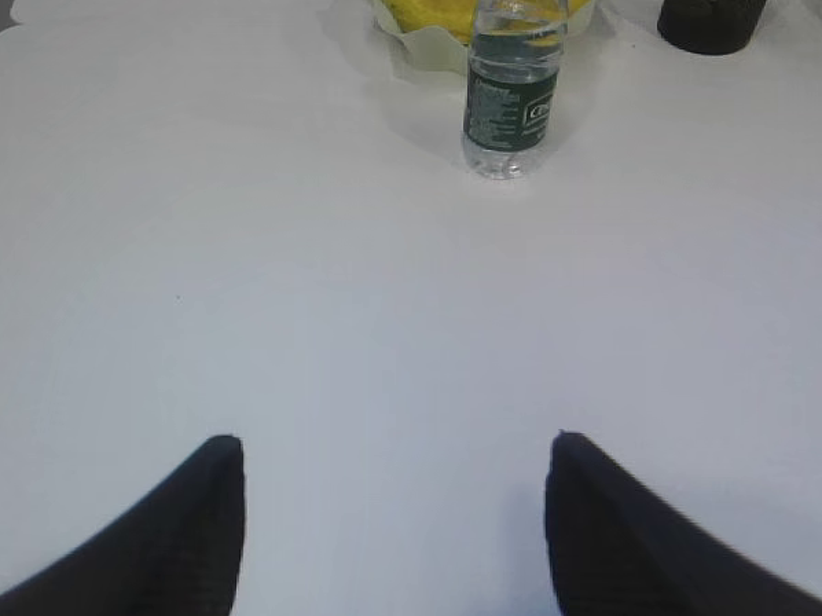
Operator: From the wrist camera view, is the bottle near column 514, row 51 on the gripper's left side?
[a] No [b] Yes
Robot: [a]
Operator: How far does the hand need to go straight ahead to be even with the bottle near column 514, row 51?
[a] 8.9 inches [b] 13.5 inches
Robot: [b]
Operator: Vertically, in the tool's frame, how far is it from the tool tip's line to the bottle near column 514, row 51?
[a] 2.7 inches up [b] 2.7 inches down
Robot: [a]
